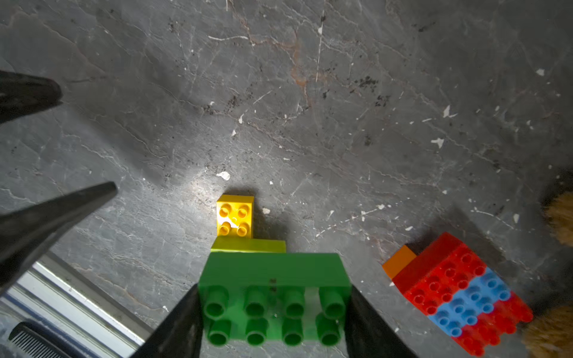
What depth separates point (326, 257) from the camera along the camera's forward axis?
0.346ft

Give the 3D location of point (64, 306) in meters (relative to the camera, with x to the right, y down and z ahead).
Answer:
(-0.243, 0.136, 0.230)

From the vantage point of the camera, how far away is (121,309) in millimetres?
230

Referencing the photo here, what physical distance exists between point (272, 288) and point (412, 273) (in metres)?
0.157

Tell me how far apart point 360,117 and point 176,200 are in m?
0.189

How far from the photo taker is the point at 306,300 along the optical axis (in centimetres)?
9.0

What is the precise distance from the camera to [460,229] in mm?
201

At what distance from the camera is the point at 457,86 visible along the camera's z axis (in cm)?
17.0

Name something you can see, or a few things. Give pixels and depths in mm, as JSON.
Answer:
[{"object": "yellow brick", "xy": [235, 215], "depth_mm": 182}]

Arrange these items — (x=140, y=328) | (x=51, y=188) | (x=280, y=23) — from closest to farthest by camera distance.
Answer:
(x=280, y=23), (x=51, y=188), (x=140, y=328)

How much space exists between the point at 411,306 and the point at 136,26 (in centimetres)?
36.9

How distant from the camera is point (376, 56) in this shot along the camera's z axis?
0.166 metres

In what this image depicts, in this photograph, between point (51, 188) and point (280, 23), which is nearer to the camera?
point (280, 23)

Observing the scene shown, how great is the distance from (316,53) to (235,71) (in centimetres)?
6.9

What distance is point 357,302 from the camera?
0.080 metres

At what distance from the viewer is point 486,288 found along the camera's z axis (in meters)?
0.168

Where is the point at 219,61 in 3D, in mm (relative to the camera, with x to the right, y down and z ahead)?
(-48, -93, 169)

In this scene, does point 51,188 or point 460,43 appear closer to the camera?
point 460,43
